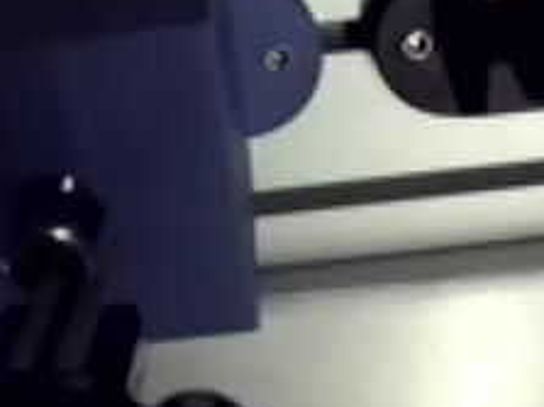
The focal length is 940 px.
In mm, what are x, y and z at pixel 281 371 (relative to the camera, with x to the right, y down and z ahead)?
(3, 54, 296)

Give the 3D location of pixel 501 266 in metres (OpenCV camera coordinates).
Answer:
(0.070, 0.019, 0.282)

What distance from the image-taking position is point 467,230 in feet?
0.922

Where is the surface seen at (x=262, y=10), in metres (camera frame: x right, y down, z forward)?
(-0.002, -0.048, 0.231)

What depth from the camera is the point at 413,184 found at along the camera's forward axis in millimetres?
276

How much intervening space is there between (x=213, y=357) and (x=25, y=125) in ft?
0.444

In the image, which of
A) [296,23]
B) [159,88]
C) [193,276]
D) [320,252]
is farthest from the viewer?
[320,252]

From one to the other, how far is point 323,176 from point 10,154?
0.358ft

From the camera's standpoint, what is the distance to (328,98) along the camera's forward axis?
0.832 ft

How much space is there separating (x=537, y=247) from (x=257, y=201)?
3.49 inches

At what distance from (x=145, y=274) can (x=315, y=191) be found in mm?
92

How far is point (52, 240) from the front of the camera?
0.574 ft

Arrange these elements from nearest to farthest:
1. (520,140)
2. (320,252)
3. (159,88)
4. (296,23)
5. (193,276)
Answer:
(159,88) < (193,276) < (296,23) < (520,140) < (320,252)

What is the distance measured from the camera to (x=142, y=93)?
6.86 inches

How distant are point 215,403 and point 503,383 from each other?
0.195 m

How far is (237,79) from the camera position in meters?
0.228

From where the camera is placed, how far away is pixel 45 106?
6.88 inches

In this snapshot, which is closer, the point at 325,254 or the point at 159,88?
the point at 159,88

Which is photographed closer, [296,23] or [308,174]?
[296,23]

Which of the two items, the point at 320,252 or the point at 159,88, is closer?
the point at 159,88

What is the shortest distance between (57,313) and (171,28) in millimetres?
55

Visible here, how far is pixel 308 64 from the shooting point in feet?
0.779

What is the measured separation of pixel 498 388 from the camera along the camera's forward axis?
304 millimetres
